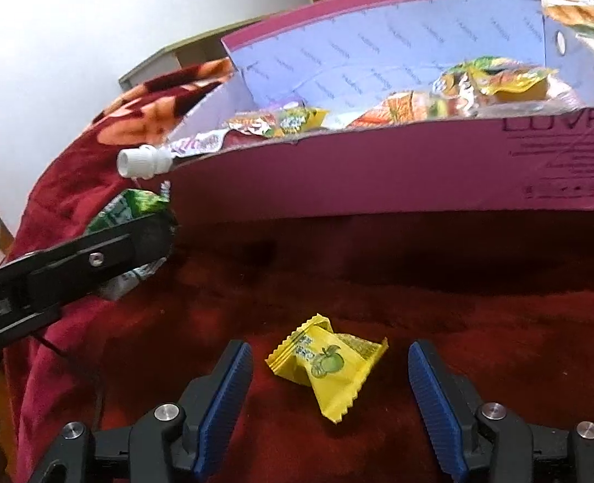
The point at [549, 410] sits 2.8 in from the camera.
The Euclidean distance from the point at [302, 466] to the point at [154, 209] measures 4.4 in.
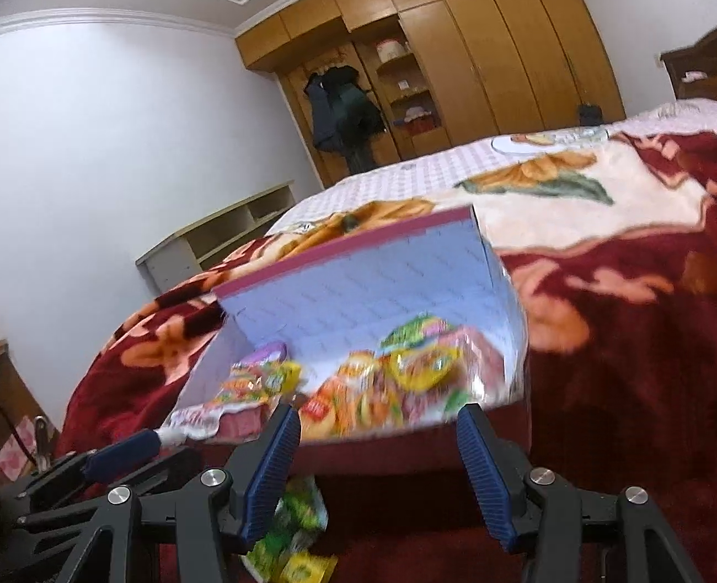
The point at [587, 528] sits 2.0 in from the camera.
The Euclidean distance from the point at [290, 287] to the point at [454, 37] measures 111.0 in.
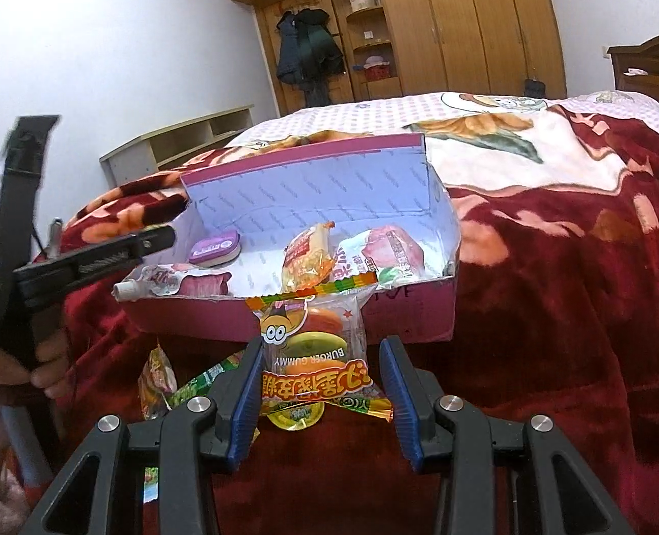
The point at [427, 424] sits 2.8 in from the camera.
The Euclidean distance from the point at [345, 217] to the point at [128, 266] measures 8.9 in.
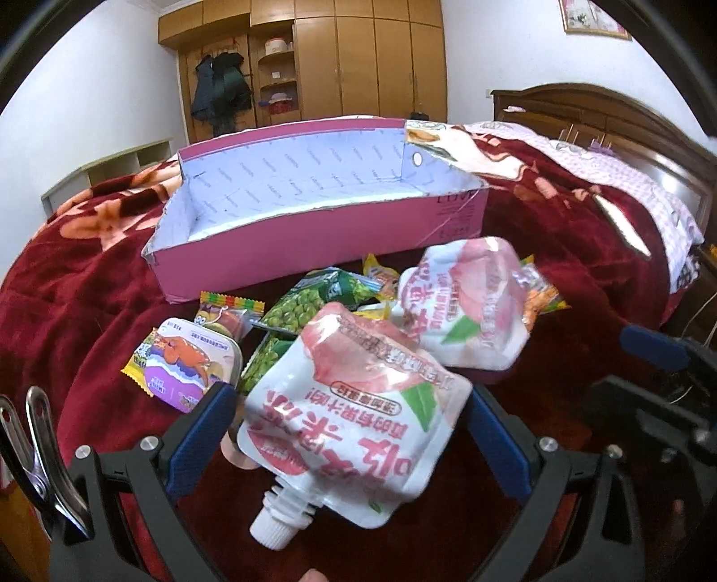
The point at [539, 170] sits 19.9 in from the camera.
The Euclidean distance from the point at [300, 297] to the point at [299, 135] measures 8.7 in.
